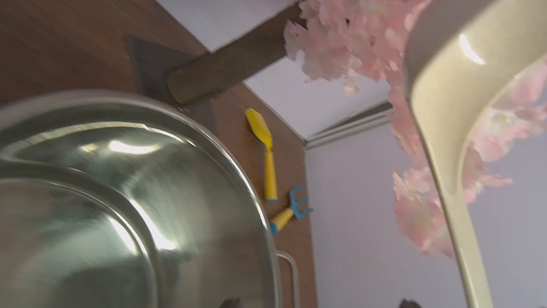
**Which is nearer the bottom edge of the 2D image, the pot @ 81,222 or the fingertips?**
The fingertips

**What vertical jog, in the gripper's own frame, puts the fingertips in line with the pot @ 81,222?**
115 millimeters down

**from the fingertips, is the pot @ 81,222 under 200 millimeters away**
Nope

